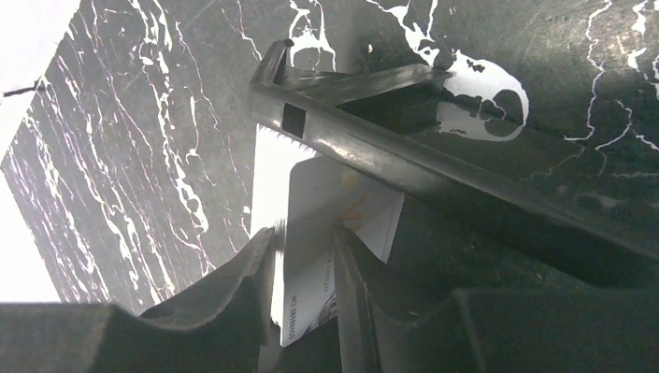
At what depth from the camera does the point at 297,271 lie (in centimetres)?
14.3

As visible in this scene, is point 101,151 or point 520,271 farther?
point 101,151

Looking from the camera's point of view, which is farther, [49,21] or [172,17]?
[49,21]

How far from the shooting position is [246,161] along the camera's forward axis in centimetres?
23.7

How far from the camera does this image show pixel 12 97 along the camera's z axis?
436 mm

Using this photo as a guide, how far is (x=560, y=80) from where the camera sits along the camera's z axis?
0.128 meters

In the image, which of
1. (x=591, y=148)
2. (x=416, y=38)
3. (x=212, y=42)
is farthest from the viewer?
(x=212, y=42)

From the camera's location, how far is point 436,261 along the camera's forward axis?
17.5 centimetres

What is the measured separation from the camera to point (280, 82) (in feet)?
0.385

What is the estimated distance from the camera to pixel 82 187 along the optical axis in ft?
1.413

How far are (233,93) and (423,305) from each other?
0.182 meters

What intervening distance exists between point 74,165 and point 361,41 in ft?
1.289

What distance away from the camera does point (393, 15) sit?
0.507 feet

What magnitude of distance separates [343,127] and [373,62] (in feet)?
0.259

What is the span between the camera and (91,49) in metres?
0.319

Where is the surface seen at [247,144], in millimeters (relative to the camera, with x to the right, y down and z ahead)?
(-48, -24, 231)

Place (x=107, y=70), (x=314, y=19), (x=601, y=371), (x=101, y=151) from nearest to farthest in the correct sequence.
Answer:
(x=601, y=371)
(x=314, y=19)
(x=107, y=70)
(x=101, y=151)

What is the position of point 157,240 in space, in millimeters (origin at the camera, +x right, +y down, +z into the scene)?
(-152, 48, 350)

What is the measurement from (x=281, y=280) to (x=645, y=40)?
0.420 ft

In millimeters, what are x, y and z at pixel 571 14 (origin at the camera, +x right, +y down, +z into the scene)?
(71, -51, 121)

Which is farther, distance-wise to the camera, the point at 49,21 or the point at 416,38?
the point at 49,21

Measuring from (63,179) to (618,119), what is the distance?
0.529 m

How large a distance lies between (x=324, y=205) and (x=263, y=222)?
0.91 inches
